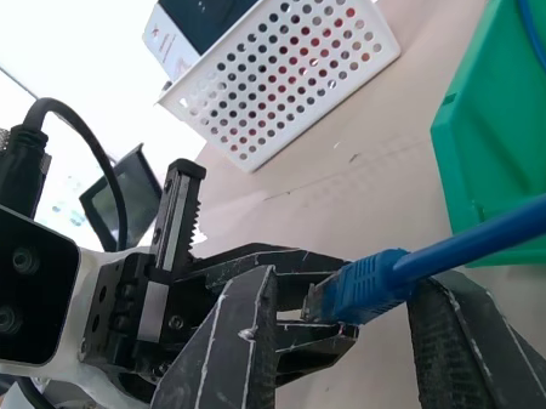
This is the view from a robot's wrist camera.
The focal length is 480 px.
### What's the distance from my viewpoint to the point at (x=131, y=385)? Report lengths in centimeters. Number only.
17

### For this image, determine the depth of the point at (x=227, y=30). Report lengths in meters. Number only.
0.52

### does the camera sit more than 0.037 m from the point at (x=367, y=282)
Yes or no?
yes

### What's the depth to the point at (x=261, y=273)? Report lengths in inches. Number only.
4

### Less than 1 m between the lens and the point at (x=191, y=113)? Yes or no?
yes

